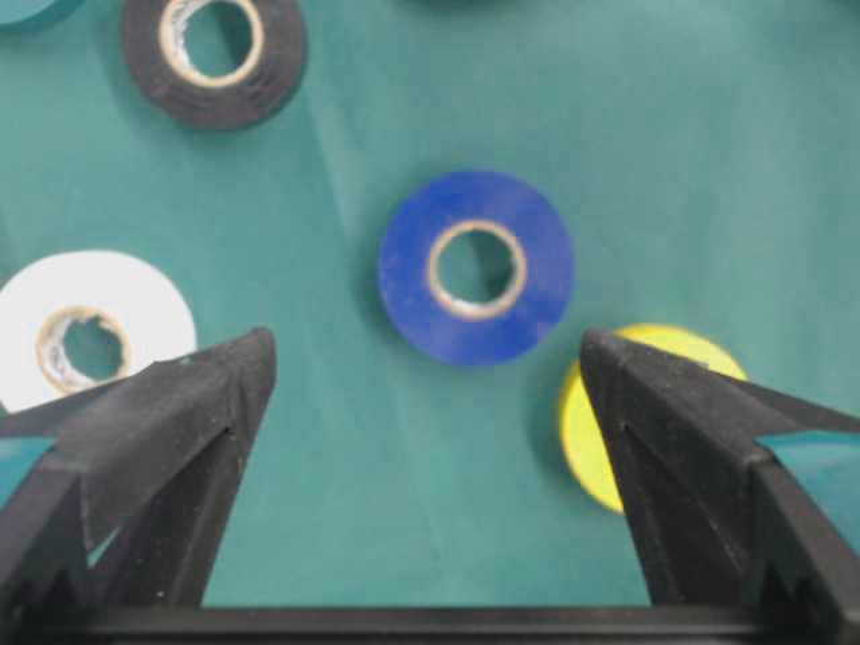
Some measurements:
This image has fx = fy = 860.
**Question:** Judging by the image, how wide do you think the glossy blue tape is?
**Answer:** 75 mm

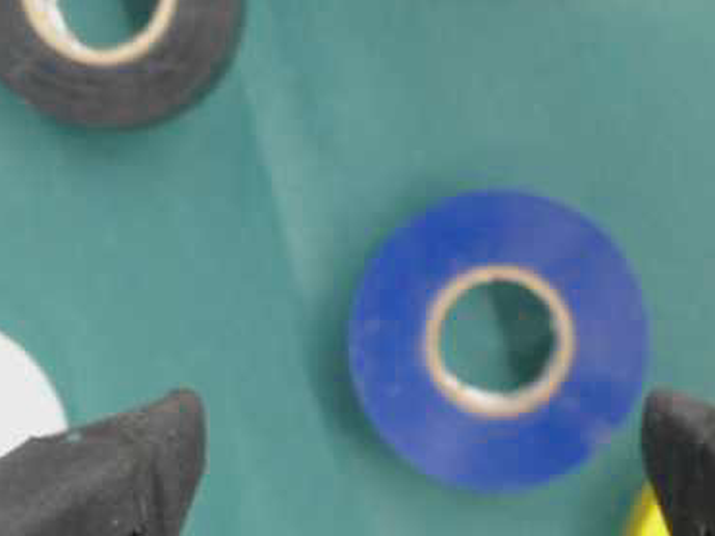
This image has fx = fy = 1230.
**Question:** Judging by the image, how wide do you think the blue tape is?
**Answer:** 75 mm

